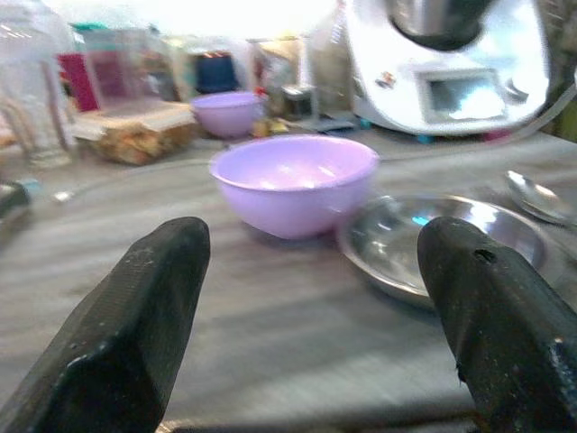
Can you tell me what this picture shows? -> Two dark gripper fingers reach over a grey countertop holding purple bowls, a shiny metal bowl, a spoon, a white appliance and assorted containers.
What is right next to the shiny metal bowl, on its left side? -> A light purple bowl
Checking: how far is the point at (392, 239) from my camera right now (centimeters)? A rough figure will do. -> I'd estimate 29 cm.
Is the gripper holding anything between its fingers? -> No, there is nothing held between the fingers.
